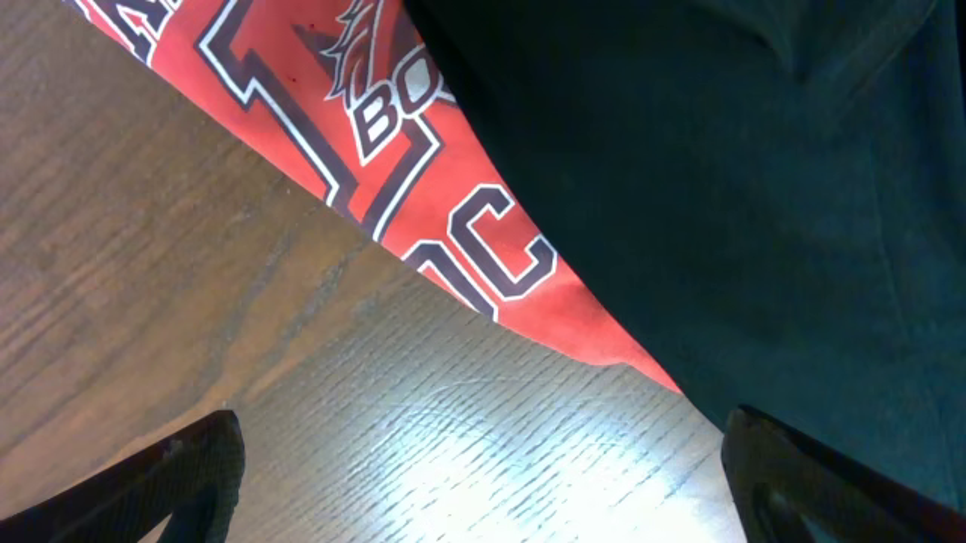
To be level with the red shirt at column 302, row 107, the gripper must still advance 134 mm.
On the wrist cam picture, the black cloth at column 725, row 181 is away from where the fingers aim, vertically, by 20 mm up.
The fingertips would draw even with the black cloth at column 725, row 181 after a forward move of 127 mm.
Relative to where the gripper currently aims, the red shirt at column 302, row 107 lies 72 mm to the left and 49 mm up.
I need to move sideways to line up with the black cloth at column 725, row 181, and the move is 101 mm to the right.
